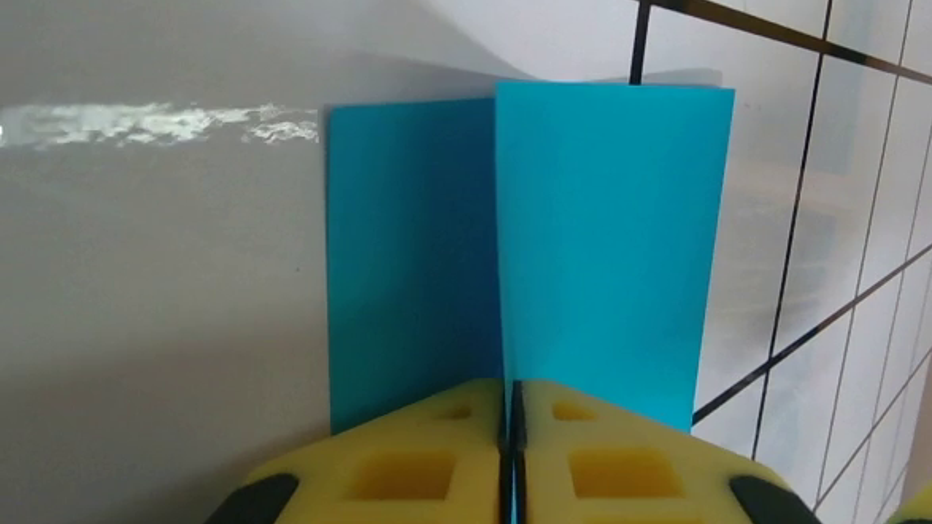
> left or right of the jaws: the teal-blue paper at (608,167)
right
> By how much should the gripper move forward to bring its tips level with the teal-blue paper at (608,167)? In m, please.
0.031
